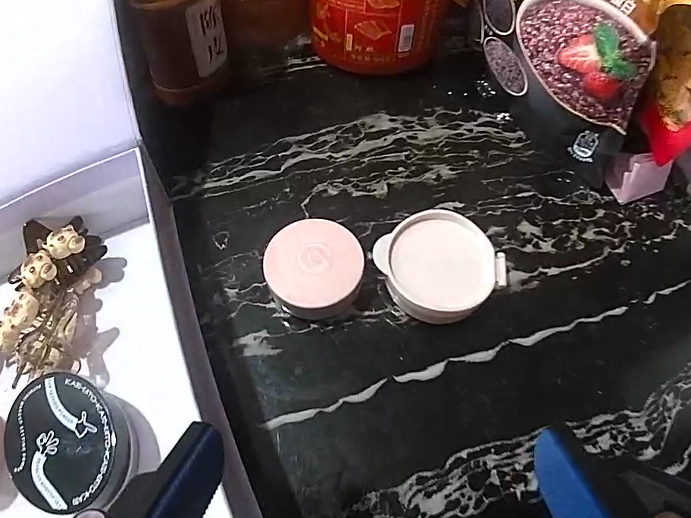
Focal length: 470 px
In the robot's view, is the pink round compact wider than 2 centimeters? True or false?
true
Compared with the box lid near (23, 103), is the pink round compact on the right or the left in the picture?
right
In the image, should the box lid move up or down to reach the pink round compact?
down
